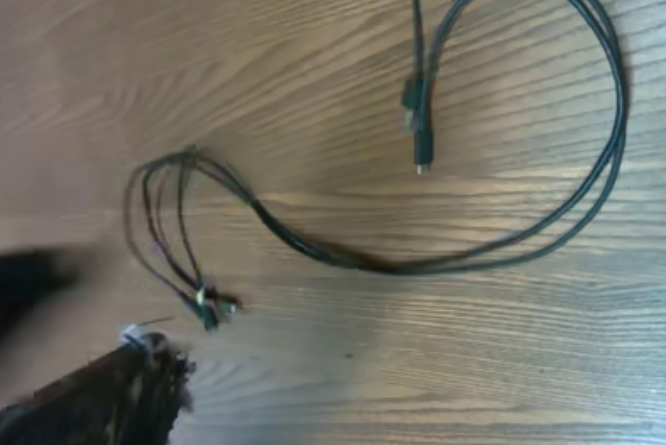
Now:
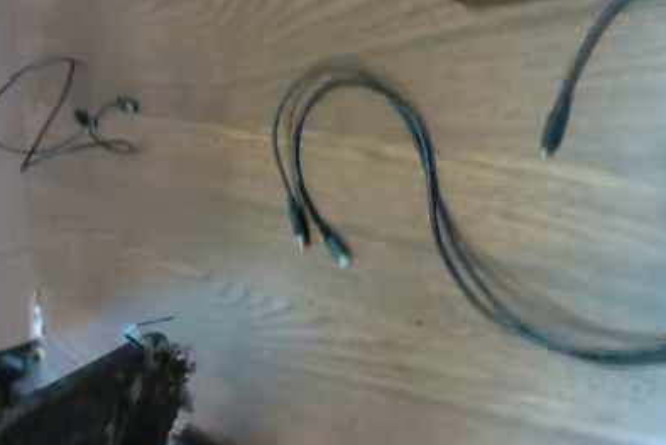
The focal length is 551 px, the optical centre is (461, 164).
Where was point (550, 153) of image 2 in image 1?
[425, 167]
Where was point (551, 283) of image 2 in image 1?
[451, 291]
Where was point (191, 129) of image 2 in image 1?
[117, 217]
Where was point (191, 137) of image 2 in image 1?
[119, 225]
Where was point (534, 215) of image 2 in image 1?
[423, 232]
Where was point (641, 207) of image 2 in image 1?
[507, 205]
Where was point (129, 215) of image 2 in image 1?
[76, 313]
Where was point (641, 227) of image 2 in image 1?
[511, 223]
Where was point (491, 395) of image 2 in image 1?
[425, 408]
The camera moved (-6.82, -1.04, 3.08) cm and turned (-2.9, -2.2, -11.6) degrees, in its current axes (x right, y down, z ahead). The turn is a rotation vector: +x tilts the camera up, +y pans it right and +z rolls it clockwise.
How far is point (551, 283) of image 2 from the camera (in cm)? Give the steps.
In image 1: (451, 291)
Lens distortion: small
With the camera's turn undone = (451, 291) rotated by (2.9, 2.2, 11.6) degrees = (450, 260)
Shift in x = 450 - 551 = -101 px
Pixels from centre = 450 - 461 = -11 px
Depth = (focal length * move right - pixels from centre * move ahead) / shift = (551 * (-6.82) - (-11) * 3.08) / (-101) = (-3757.82 - (-33.88)) / (-101) = -3723.94 / (-101) = 36.9 cm
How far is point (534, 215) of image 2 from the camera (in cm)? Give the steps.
In image 1: (423, 232)
Lens distortion: small
With the camera's turn undone = (423, 232) rotated by (2.9, 2.2, 11.6) degrees = (434, 197)
Shift in x = 434 - 534 = -100 px
Pixels from centre = 434 - 461 = -27 px
Depth = (focal length * move right - pixels from centre * move ahead) / shift = (551 * (-6.82) - (-27) * 3.08) / (-100) = (-3757.82 - (-83.16)) / (-100) = -3674.66 / (-100) = 36.7 cm
